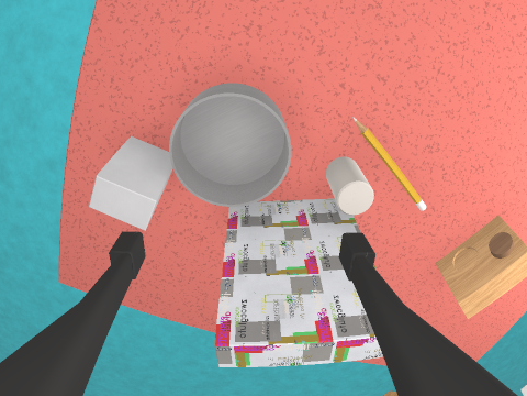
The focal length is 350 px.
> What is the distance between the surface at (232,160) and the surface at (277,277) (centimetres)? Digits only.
13.4
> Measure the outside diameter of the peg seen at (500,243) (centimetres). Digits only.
3.4
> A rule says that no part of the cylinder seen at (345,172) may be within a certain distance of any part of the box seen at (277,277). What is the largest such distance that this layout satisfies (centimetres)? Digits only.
1.4
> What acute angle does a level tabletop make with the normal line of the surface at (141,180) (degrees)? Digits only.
0
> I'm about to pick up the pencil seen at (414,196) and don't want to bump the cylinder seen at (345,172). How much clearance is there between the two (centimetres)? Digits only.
2.4
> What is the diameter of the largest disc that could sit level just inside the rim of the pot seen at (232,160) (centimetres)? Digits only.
10.5
